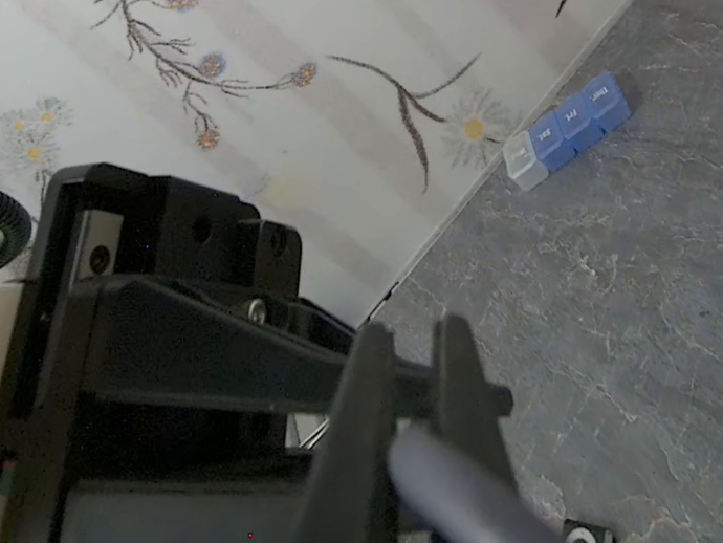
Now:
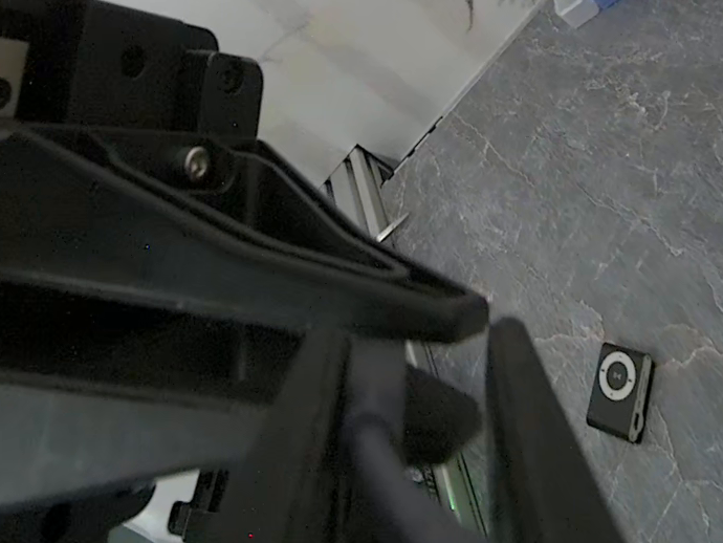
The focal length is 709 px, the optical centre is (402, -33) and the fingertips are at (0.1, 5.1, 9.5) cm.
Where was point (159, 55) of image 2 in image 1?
[219, 224]
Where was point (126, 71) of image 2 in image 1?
[196, 238]
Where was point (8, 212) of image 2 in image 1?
[130, 344]
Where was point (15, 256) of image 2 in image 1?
[136, 380]
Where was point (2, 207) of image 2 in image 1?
[125, 340]
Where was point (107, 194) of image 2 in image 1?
[209, 322]
